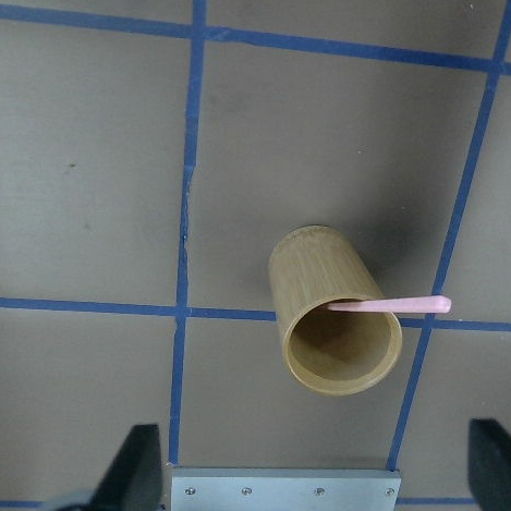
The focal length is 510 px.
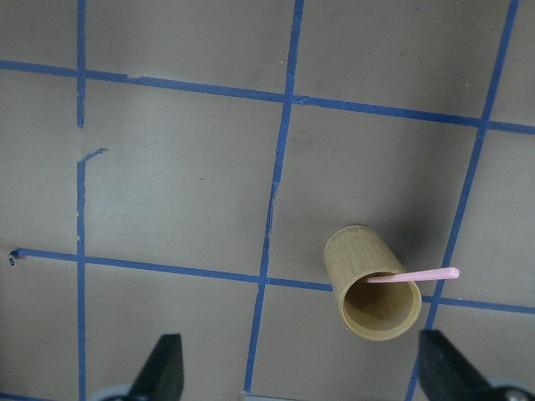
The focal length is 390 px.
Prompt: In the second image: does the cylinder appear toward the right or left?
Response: right

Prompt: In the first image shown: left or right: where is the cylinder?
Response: right

